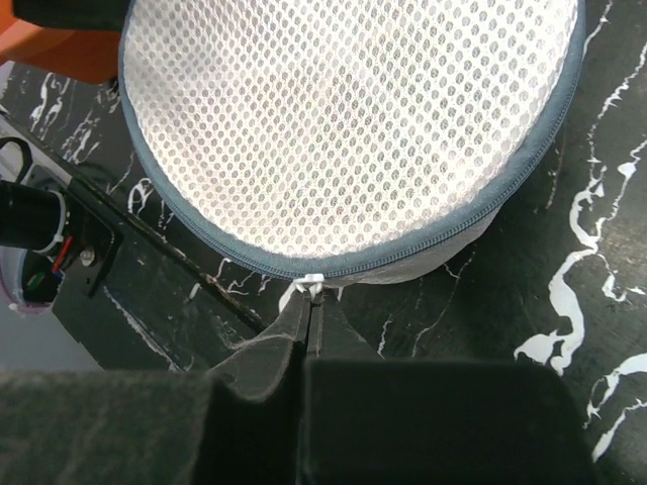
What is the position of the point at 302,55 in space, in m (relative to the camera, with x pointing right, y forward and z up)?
(-0.007, 0.157, 0.067)

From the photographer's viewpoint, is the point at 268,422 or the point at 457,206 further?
the point at 457,206

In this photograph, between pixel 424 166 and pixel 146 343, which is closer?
pixel 424 166

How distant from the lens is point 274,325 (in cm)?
10.7

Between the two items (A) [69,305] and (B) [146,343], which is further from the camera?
(A) [69,305]

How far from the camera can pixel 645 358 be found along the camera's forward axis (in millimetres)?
190

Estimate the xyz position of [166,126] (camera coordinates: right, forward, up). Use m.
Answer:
(-0.058, 0.163, 0.043)

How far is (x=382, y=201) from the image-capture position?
0.136m

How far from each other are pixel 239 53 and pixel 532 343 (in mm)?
189

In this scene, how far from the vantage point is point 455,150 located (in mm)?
131

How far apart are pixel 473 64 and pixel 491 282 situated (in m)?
0.131

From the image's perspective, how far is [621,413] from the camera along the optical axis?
19.1 centimetres

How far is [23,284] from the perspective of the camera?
19.23 inches

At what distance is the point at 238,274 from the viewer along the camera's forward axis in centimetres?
32.6

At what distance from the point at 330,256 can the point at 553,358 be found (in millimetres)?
143

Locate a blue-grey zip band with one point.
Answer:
(431, 234)

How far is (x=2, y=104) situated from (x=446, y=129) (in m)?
0.691

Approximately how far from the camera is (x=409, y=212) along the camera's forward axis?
132 mm
